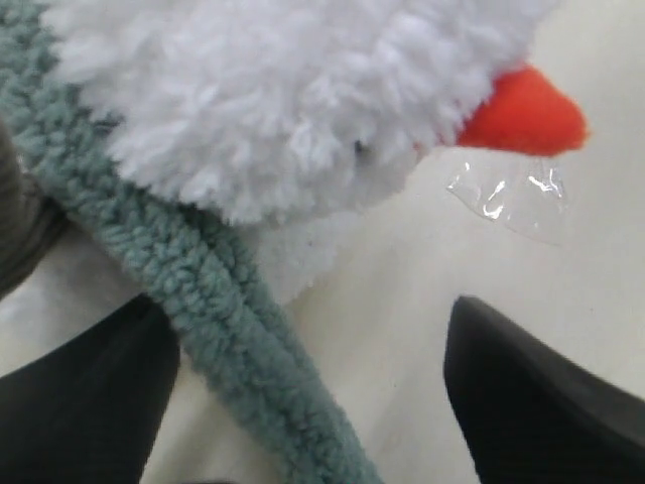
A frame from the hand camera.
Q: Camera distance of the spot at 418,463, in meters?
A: Roughly 0.18 m from the viewpoint.
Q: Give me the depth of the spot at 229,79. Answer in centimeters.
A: I'd estimate 7 cm.
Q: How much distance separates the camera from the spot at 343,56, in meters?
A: 0.07 m or so.
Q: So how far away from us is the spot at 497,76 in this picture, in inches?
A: 3 in, roughly.
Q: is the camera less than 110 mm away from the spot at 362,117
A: Yes
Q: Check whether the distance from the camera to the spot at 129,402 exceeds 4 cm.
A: Yes
